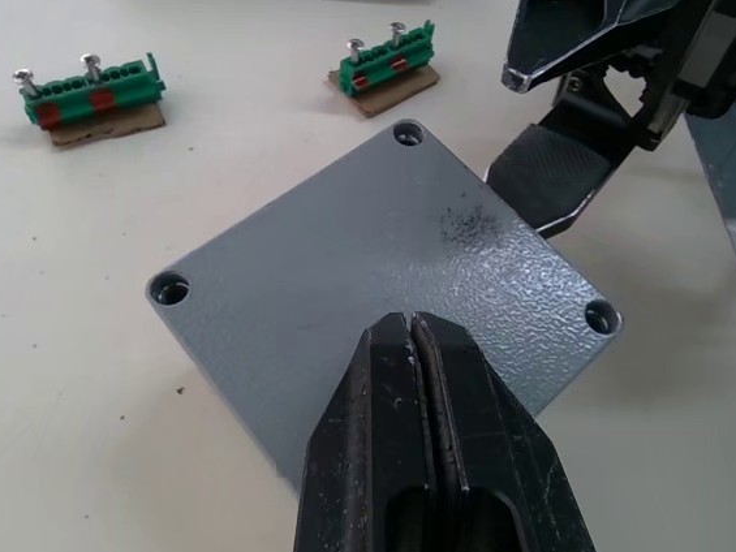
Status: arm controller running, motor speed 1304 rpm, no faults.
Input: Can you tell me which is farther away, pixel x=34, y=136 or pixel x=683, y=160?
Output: pixel x=683, y=160
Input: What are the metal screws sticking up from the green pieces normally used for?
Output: They are normally used to fasten parts together.
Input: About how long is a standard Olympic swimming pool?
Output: A standard Olympic swimming pool is 50 metres long.
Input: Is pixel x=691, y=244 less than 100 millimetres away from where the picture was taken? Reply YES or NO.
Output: NO
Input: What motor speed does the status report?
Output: 1304 rpm
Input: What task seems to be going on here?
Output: A robot with two grippers seems to be handling a flat grey square piece with holes in its corners.
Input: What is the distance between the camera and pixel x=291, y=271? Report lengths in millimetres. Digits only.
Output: 109
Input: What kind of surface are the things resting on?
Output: A pale, off-white tabletop
